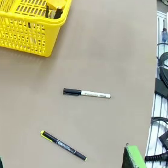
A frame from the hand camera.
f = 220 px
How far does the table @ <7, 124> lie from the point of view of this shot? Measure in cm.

53.6 centimeters.

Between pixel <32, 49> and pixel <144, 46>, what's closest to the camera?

Pixel <32, 49>.

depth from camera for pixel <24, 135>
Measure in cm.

53.1 centimeters.

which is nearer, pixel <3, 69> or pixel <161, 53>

Pixel <3, 69>.

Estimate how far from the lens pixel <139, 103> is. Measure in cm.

63.8 centimeters.

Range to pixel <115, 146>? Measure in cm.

56.0 centimeters.

